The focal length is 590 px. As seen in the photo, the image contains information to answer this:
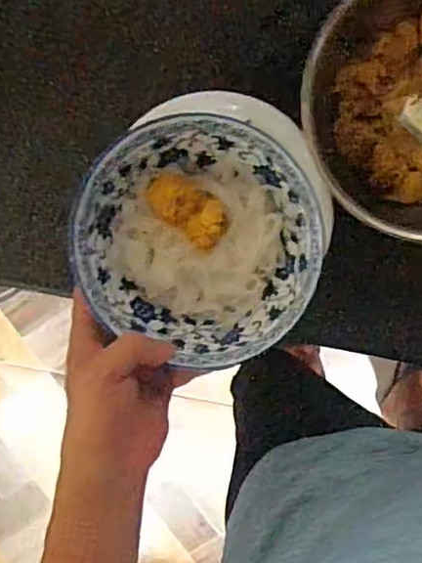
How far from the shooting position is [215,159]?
0.457 meters

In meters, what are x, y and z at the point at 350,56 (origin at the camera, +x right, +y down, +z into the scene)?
(0.126, -0.198, 0.535)

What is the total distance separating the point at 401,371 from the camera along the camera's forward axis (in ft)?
3.912

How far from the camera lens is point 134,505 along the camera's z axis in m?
0.412

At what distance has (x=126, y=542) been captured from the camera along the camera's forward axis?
1.324ft

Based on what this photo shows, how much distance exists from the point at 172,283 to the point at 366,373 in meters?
0.869

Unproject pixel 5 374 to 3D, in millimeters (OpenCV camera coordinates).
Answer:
(-443, 210, 1362)

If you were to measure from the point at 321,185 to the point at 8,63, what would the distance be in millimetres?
444

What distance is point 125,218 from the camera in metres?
0.456

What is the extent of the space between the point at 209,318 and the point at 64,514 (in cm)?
17.3

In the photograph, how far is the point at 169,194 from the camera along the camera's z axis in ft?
1.451

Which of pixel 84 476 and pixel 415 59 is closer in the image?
pixel 84 476

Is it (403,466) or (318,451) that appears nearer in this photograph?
(403,466)

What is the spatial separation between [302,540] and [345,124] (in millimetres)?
367

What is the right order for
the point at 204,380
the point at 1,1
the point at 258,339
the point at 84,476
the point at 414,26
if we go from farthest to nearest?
the point at 204,380, the point at 1,1, the point at 414,26, the point at 258,339, the point at 84,476

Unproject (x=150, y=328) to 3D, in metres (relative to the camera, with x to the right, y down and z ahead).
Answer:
(-0.043, 0.037, 0.454)

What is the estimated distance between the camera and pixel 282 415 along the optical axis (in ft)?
2.033

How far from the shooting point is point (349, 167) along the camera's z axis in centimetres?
56.2

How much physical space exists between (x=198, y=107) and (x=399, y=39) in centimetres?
18.9

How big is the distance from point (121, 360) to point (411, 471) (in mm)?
210

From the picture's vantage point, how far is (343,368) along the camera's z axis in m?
1.210

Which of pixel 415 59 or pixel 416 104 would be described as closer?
pixel 416 104

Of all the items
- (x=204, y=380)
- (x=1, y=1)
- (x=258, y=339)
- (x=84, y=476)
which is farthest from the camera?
(x=204, y=380)
